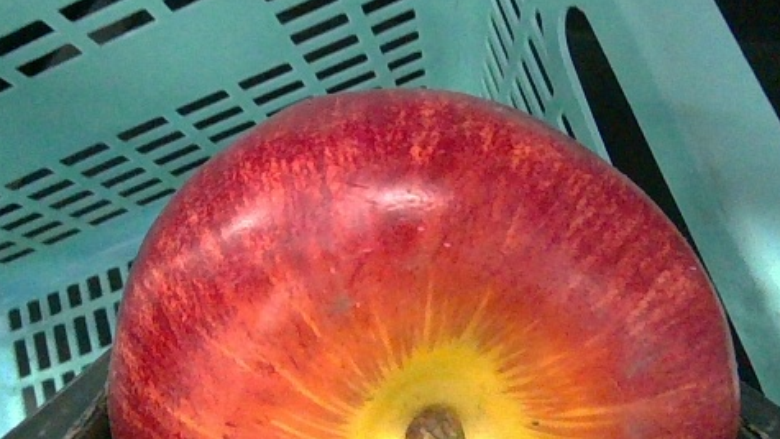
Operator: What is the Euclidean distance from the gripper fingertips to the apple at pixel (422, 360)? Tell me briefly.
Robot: From the end effector fingertips to the apple at pixel (422, 360) it is 1.3 inches.
